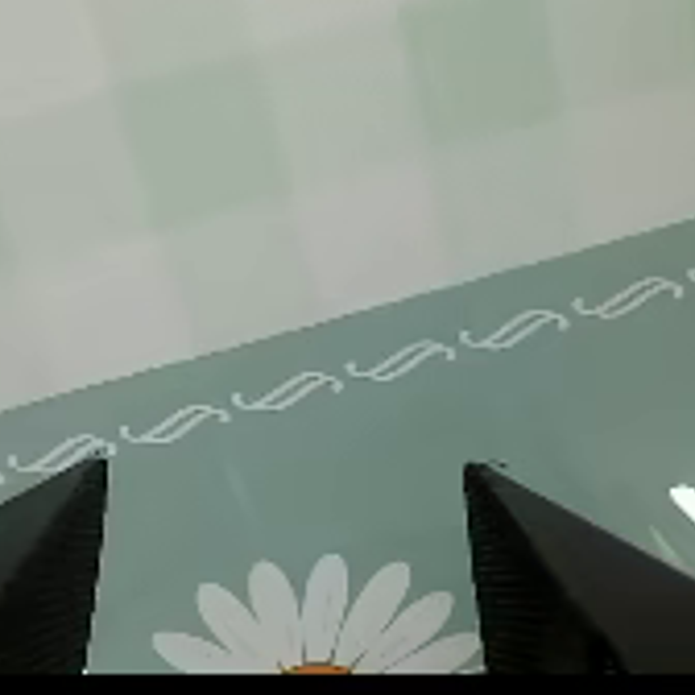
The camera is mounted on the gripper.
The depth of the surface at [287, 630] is 0.32 m.
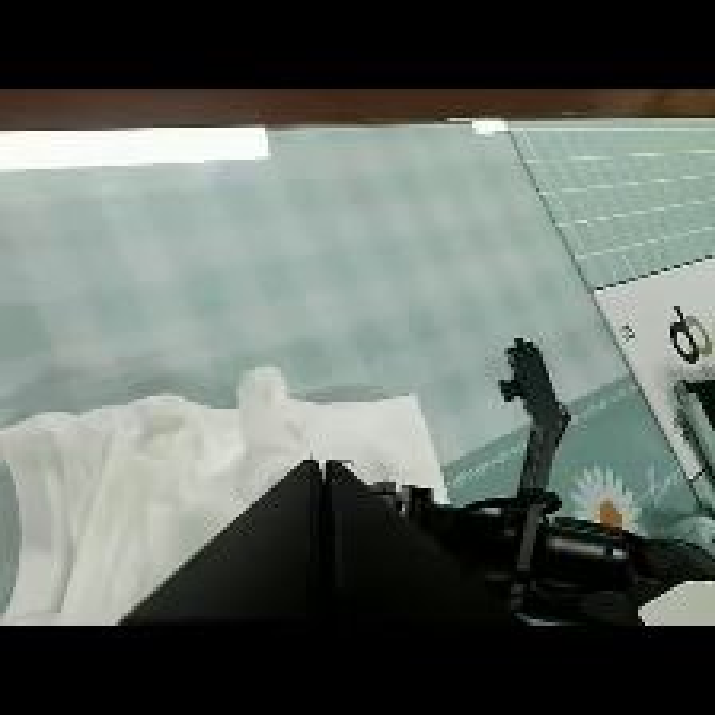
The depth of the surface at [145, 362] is 0.57 m.
